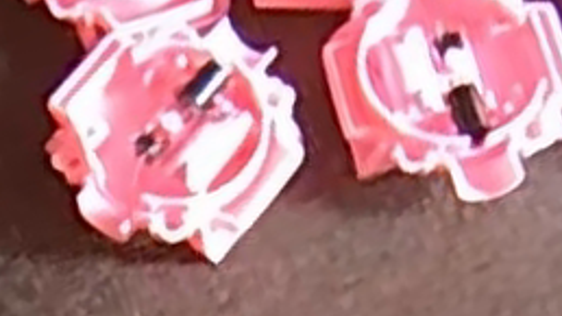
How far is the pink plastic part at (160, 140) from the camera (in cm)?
31.1
